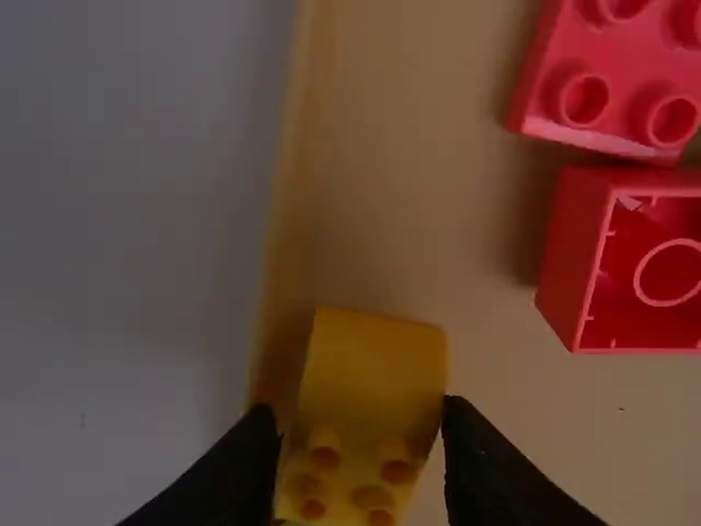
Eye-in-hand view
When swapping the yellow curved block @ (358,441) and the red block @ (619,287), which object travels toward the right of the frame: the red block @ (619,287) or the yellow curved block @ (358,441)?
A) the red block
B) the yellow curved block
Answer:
B) the yellow curved block
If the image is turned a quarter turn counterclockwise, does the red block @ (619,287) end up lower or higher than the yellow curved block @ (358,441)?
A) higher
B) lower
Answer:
A) higher
